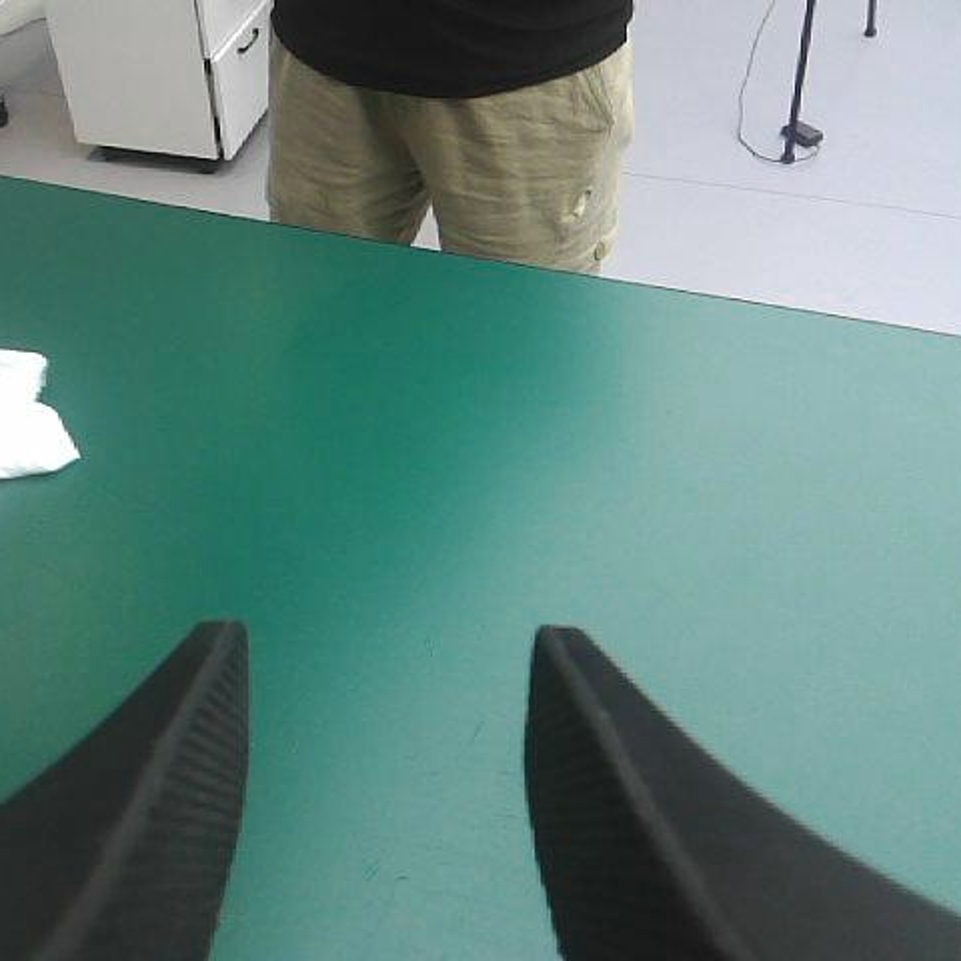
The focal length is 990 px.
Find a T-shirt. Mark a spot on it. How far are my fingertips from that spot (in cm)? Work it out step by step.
Where the fingertips would meet: pixel (387, 693), depth ≈ 12.2 cm
T-shirt: pixel (429, 49), depth ≈ 87.9 cm
Forward = object depth - fingertip depth = 87.9 - 12.2 = 75.7 cm
Right of the fingertips ≈ 4.6 cm
Down from the fingertips ≈ -37.3 cm
Total distance = sqrt(forward^2 + right^2 + down^2) = sqrt(75.7^2 + 4.6^2 + (-37.3)^2) = 84.5 cm
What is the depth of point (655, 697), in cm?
49.8
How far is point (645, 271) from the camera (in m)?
2.051
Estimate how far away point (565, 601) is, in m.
0.541
